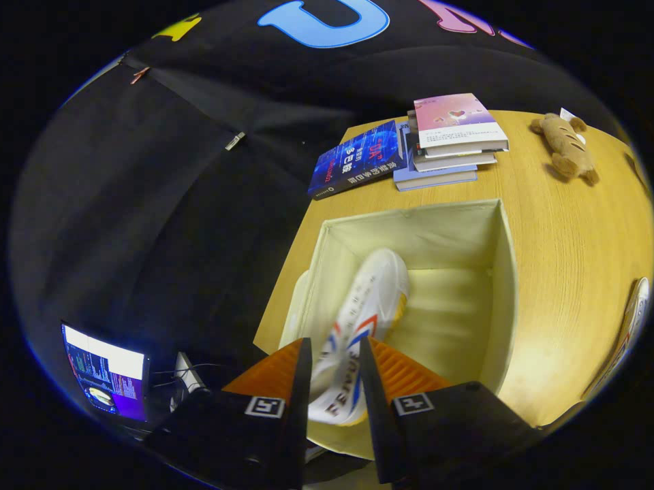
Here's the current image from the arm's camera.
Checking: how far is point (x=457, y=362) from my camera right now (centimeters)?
About 22.5cm.
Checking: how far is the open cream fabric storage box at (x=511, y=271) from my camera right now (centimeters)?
About 13.1cm.
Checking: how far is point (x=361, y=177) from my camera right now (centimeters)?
About 47.2cm.
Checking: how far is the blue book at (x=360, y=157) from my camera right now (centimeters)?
About 47.9cm.
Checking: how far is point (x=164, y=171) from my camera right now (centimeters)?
About 65.0cm.
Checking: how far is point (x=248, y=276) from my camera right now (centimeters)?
About 92.2cm.
